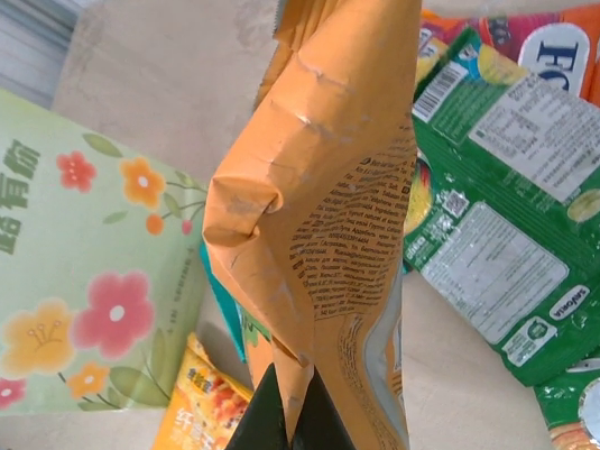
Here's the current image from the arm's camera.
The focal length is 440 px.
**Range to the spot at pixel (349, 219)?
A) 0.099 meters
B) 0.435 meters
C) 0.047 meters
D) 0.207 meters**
A

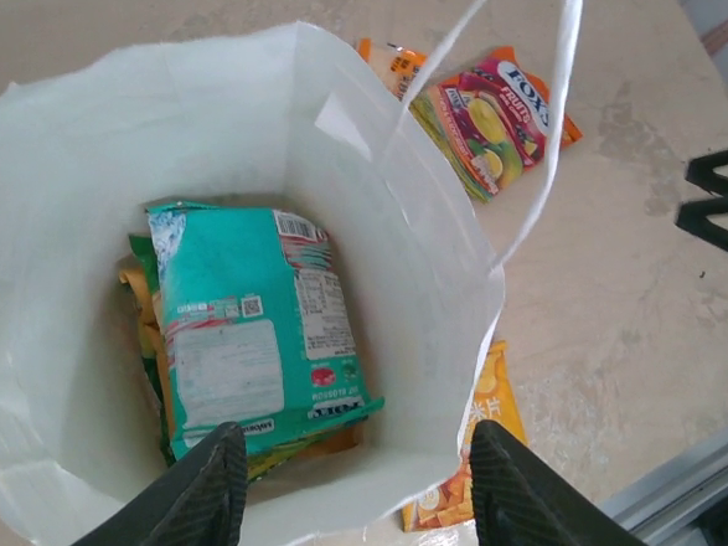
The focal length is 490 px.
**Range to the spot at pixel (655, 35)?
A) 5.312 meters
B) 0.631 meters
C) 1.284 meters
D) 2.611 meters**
B

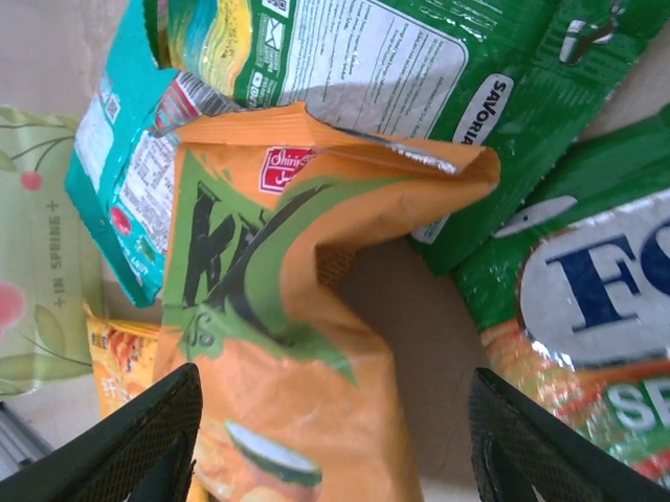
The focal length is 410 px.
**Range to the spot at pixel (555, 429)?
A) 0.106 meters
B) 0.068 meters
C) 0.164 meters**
B

